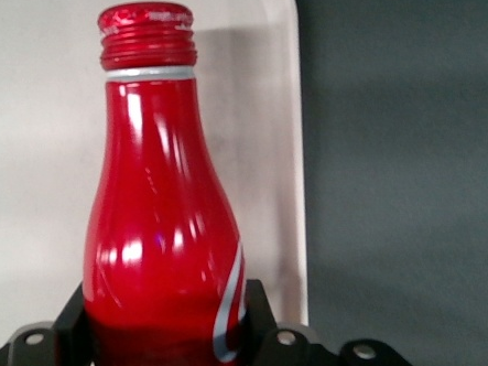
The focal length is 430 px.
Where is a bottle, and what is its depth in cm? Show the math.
Pixel: (162, 260)
Edge pixels: (91, 210), (230, 210)
Span in the image = 230 - 91 = 139 px
Actual span ≈ 4.1 cm
Distance = focal length * actual span / span in the image = 430 * 4.1 / 139 = 12.7 cm
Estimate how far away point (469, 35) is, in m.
0.162
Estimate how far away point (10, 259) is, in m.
0.190
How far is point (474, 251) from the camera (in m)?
0.172
